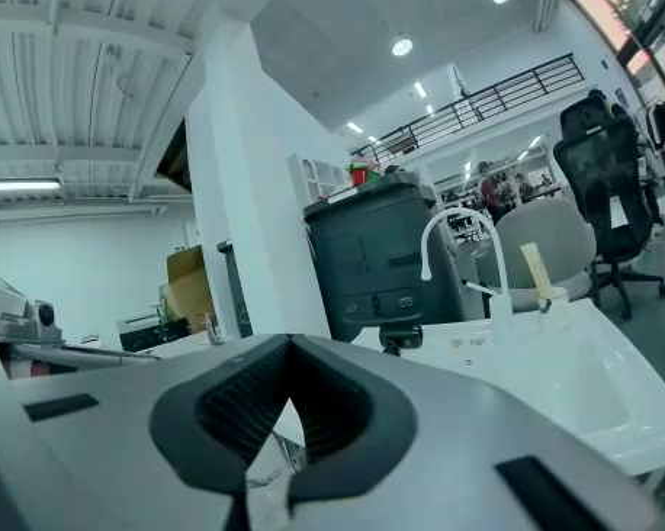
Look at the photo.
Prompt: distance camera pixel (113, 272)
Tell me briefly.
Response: The photo places pixel (113, 272) at a depth of 261 centimetres.

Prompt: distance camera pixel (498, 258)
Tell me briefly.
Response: The photo places pixel (498, 258) at a depth of 49 centimetres.

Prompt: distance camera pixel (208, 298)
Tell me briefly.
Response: The photo places pixel (208, 298) at a depth of 168 centimetres.

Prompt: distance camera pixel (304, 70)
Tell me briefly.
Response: The photo places pixel (304, 70) at a depth of 357 centimetres.

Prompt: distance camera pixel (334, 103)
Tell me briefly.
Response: The photo places pixel (334, 103) at a depth of 480 centimetres.

